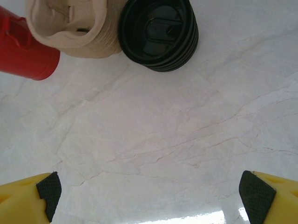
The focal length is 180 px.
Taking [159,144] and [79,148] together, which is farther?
[79,148]

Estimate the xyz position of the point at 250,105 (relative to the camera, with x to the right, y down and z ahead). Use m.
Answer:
(0.132, -0.009, 0.232)

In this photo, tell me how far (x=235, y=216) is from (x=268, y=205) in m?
0.196

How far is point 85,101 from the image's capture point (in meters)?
0.307

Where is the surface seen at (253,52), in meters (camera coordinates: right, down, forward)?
(0.138, -0.078, 0.234)

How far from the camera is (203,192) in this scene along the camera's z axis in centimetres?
24.4

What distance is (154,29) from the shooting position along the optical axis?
0.718ft

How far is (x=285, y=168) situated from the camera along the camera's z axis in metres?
0.218

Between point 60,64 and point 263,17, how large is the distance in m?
0.321

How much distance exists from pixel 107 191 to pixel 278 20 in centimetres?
33.5

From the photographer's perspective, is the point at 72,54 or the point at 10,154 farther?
the point at 10,154

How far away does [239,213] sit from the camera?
23.0cm

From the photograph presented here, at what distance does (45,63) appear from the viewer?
1.009 ft

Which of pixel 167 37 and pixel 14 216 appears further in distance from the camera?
pixel 167 37

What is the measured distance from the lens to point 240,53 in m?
0.238

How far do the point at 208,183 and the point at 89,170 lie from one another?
0.606ft

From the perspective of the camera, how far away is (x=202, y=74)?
252mm
